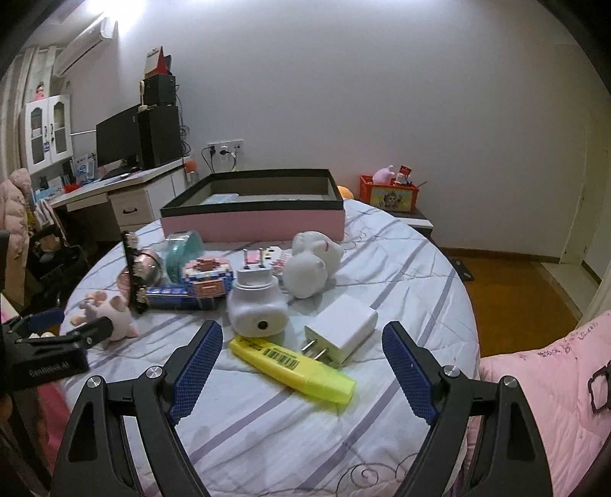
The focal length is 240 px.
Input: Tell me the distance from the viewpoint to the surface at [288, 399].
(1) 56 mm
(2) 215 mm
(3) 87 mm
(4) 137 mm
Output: 4
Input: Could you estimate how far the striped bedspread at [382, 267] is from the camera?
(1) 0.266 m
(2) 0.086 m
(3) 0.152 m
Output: 1
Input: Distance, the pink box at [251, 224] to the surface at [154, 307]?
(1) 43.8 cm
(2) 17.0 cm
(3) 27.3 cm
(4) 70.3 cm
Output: 2
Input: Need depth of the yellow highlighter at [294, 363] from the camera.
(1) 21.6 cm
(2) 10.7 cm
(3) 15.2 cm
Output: 3
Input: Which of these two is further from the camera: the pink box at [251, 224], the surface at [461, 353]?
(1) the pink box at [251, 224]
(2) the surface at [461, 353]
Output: 1
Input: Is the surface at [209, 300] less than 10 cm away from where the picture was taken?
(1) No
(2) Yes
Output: 1
